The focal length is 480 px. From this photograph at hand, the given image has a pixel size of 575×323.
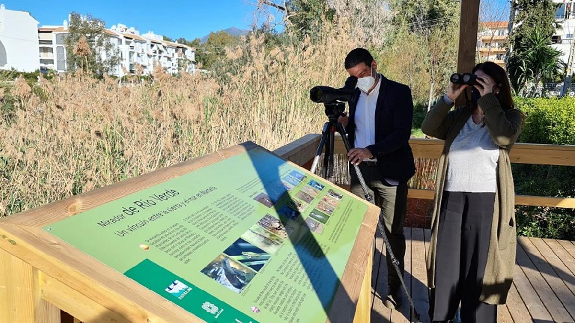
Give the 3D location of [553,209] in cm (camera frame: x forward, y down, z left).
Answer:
(426, 43, -237)

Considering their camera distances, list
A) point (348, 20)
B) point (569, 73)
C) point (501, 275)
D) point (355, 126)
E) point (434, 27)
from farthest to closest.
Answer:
point (569, 73) > point (434, 27) > point (348, 20) > point (355, 126) > point (501, 275)

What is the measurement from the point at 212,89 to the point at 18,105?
1298 mm

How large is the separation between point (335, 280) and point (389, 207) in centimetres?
150

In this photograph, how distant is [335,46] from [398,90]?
3.15 metres

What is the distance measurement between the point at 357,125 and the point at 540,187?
2.75 metres

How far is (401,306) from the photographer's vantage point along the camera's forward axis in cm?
282

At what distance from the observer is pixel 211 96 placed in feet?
12.0

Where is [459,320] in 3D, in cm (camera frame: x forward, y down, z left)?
(254, 85, -92)

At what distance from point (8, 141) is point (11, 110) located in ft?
4.08

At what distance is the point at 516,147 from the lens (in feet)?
11.6

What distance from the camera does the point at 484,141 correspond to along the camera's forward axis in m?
2.19

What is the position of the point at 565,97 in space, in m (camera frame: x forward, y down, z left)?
(8.05, -1.08, -4.68)

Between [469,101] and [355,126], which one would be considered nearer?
[469,101]

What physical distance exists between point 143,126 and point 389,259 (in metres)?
1.62

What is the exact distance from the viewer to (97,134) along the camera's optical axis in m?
2.53

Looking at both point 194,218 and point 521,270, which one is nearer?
point 194,218

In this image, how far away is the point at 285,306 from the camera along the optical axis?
3.43 ft

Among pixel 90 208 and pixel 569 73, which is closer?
pixel 90 208

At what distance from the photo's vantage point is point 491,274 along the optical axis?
2.20m

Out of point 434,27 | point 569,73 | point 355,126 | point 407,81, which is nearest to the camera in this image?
point 355,126

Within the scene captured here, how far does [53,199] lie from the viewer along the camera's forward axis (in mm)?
2246

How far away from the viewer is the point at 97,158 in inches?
101
